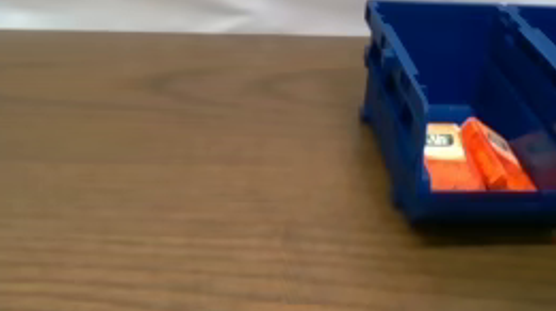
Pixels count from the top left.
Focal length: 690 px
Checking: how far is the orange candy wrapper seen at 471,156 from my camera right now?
41.0 cm
